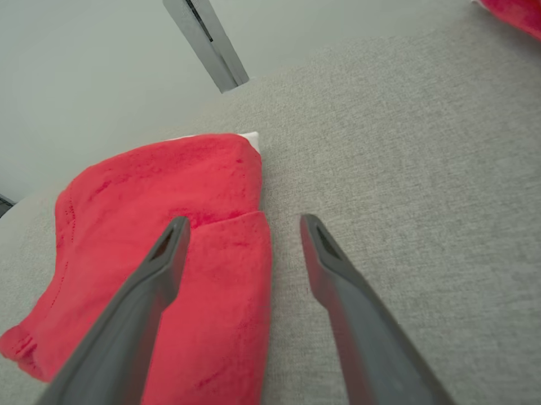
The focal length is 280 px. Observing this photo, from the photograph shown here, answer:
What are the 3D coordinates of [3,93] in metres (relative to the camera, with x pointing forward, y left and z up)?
(0.614, 0.687, 0.283)

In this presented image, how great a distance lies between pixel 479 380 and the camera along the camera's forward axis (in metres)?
0.10

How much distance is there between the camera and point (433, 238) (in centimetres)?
13.4

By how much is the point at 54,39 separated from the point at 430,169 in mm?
741

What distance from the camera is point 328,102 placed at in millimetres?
224

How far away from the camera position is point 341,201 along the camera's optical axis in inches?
6.42

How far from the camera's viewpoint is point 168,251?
0.09 m

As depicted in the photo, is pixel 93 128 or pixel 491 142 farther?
pixel 93 128

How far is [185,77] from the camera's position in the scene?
0.61 metres

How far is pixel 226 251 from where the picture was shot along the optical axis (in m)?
0.13

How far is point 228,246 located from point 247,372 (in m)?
0.05

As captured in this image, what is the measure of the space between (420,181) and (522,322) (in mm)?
72

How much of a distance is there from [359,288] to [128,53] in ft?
2.24

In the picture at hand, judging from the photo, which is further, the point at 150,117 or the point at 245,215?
the point at 150,117

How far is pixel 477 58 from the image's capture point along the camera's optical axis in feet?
0.62

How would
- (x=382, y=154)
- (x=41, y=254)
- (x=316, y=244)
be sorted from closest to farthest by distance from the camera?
(x=316, y=244) < (x=382, y=154) < (x=41, y=254)

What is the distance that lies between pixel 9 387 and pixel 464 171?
1.132ft

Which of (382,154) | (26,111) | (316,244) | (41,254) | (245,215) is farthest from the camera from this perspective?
(26,111)

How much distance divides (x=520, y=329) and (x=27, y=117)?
98.9 cm

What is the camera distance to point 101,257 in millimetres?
152

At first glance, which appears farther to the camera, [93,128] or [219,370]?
[93,128]

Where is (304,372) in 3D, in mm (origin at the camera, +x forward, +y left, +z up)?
(123, -14, -74)

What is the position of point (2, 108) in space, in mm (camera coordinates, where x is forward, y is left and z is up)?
(649, 726, 257)
